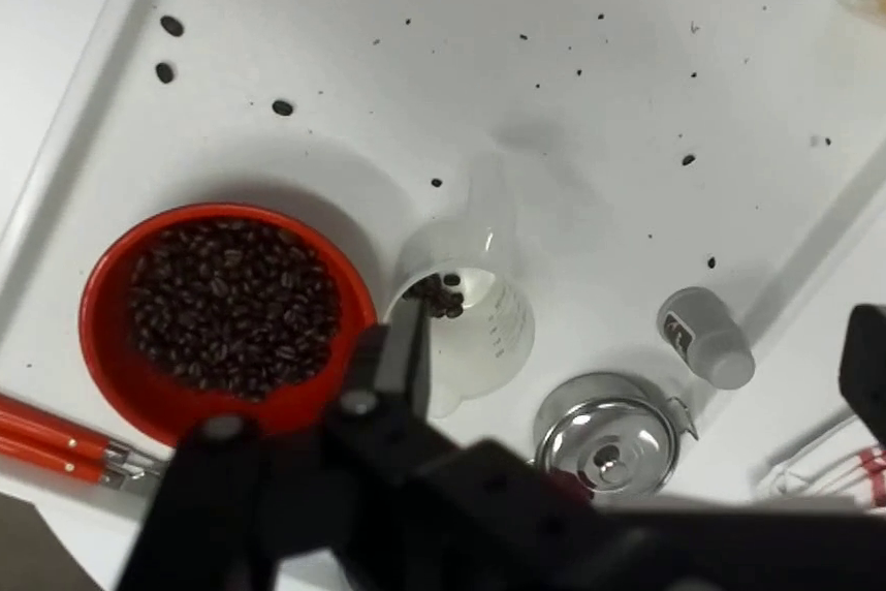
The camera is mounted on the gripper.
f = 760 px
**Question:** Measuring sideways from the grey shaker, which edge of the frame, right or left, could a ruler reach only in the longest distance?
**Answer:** left

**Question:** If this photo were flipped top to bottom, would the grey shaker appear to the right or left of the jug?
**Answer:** right

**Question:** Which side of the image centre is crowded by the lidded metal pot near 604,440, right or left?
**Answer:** right

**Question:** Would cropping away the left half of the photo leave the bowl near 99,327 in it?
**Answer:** no

